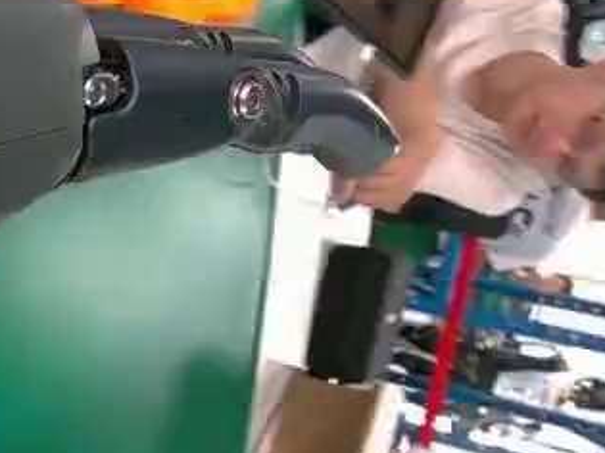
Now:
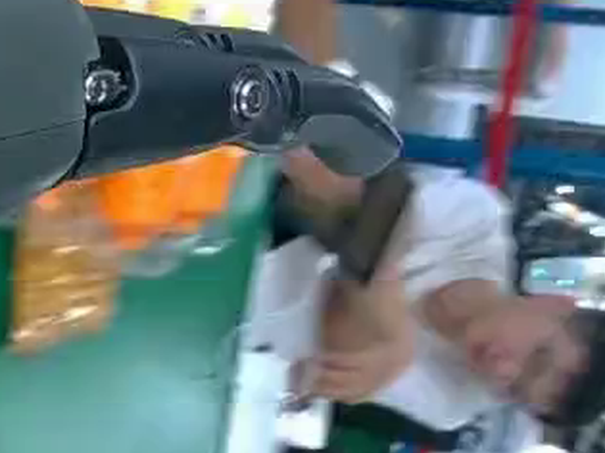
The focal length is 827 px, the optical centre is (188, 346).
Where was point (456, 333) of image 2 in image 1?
[504, 111]
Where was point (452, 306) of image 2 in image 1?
[499, 83]
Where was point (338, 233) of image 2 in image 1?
[378, 20]
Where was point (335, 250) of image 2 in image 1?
[374, 41]
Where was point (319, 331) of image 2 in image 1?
hidden
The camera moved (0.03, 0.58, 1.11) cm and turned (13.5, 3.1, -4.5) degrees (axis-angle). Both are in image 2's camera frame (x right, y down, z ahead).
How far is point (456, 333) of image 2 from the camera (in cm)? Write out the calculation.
Match in image 1: (504, 111)
Lens distortion: small
With the camera's turn undone = (504, 111) rotated by (-13.5, -3.1, 4.5) degrees = (453, 336)
Shift in x = 453 - 456 = -3 px, too small to triangulate
Estimated depth ≈ 133.3 cm
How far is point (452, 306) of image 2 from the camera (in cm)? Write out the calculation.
Match in image 1: (499, 83)
Lens distortion: small
With the camera's turn undone = (499, 83) rotated by (-13.5, -3.1, 4.5) degrees = (448, 310)
Shift in x = 448 - 452 = -4 px, too small to triangulate
Estimated depth ≈ 133.0 cm
